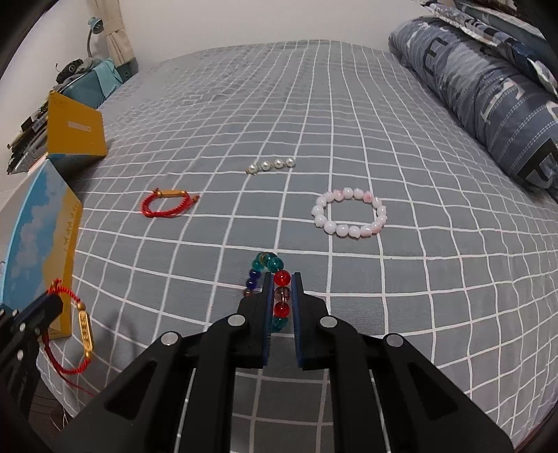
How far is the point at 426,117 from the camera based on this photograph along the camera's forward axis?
394mm

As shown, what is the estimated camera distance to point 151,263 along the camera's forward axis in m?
0.189

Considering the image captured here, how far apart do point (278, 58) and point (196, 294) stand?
0.852 m

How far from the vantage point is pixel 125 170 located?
0.296 metres

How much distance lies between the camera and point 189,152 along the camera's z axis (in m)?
0.309

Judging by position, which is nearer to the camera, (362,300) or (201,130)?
(362,300)

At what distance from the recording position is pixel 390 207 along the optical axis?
219 millimetres

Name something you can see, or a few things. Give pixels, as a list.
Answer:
- pink-white bead bracelet (349, 216)

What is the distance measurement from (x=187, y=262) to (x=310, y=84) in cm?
55.1

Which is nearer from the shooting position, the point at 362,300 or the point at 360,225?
the point at 362,300

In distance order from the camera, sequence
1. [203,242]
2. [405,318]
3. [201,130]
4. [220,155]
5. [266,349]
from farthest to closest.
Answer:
[201,130], [220,155], [203,242], [405,318], [266,349]

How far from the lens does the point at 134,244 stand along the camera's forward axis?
201 millimetres

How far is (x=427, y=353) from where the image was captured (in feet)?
0.428

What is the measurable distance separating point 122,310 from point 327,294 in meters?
0.203

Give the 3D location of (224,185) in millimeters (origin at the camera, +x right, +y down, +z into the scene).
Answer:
(-73, -50, 251)

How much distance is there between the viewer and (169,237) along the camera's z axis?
20.6 centimetres

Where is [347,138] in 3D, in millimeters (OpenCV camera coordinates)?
(101, -140, 312)

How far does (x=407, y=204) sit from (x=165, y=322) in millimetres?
282
